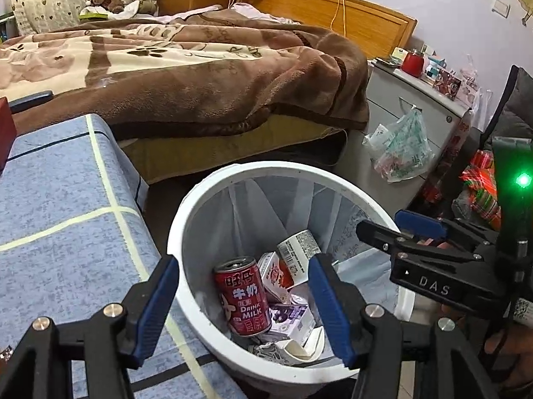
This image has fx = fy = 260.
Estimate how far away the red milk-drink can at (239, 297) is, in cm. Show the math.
True size ~ 4.8 cm
Endpoints: (221, 303), (265, 291)
Size in the image = sqrt((265 - 221)**2 + (303 - 291)**2) = 46 px
Depth = focal length * true size / size in the image = 260 * 4.8 / 46 = 27.1 cm
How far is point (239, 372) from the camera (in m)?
0.155
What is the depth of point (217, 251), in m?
0.291
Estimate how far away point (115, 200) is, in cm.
23.2
